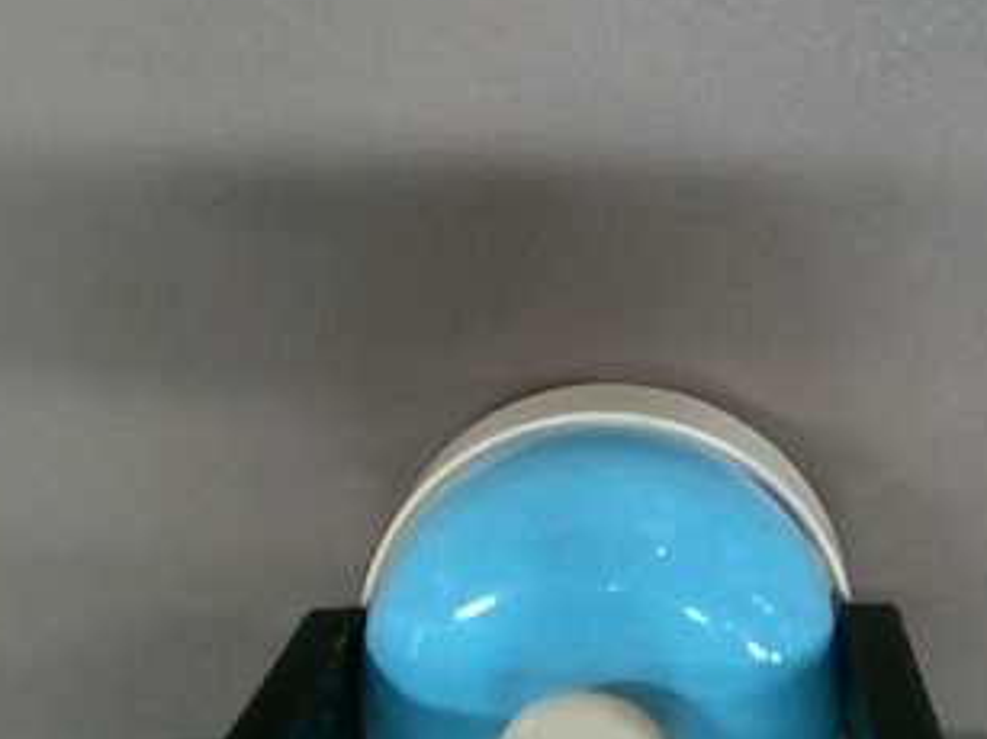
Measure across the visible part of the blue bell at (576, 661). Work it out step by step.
Real size ≈ 5.3 cm
Edge pixels: (367, 648), (835, 677)
Apparent size = sqrt((835 - 367)^2 + (677 - 648)^2) = 469 px
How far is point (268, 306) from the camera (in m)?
0.169
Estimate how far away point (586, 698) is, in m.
0.127
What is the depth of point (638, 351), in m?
0.170
